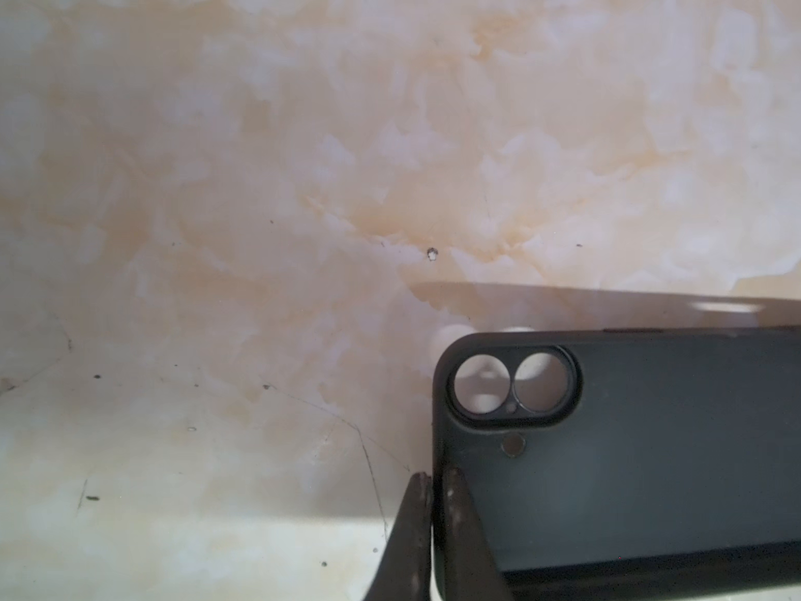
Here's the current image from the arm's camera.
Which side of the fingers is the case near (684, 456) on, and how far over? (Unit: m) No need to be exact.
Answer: Measured left/right from the fingertips, the case near (684, 456) sits 0.08 m right.
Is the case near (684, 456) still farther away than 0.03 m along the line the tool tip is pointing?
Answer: No.
